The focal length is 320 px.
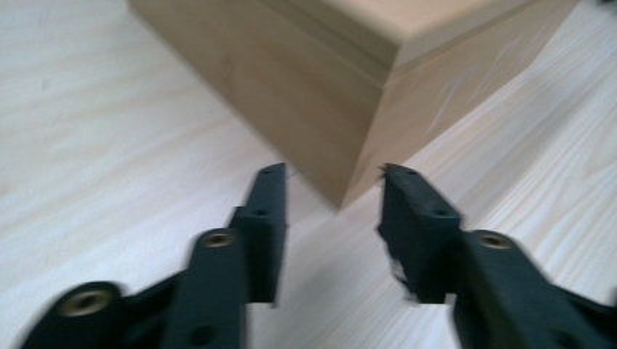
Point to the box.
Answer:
[349,95]

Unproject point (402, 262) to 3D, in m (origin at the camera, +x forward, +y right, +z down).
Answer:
(0.084, 0.025, 0.023)

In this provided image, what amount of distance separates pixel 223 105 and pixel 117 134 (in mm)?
58

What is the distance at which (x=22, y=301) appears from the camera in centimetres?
11.1

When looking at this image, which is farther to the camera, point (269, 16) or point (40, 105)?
point (40, 105)

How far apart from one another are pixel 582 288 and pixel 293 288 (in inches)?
5.01

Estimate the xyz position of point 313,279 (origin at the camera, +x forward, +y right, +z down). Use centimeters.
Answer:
(12.8, 0.2, 4.3)

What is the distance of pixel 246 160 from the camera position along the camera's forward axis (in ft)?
0.53

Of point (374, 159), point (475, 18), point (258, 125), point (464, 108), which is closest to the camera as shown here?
point (475, 18)

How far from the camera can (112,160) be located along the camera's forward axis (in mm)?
153

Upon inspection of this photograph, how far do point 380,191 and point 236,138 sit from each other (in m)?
0.08

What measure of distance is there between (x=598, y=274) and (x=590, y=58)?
0.23 metres

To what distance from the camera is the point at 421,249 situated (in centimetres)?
7.4

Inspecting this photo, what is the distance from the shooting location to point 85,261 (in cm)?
12.2

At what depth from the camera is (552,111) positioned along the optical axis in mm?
220

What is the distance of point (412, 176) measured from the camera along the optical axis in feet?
0.30

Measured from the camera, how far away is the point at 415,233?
76 mm

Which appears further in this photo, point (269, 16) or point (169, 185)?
point (169, 185)
